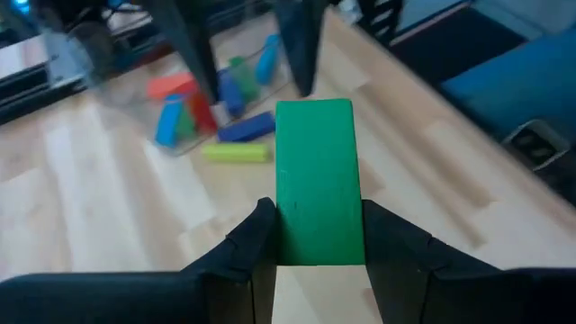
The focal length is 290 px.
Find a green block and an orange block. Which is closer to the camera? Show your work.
Green block: at (319, 201), depth ≈ 9.9 cm
Orange block: at (158, 89), depth ≈ 40.4 cm
Compare the depths: 9.9 < 40.4
Closer to the camera: green block
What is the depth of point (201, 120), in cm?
35.6
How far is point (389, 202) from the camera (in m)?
0.314
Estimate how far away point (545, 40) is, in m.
0.756
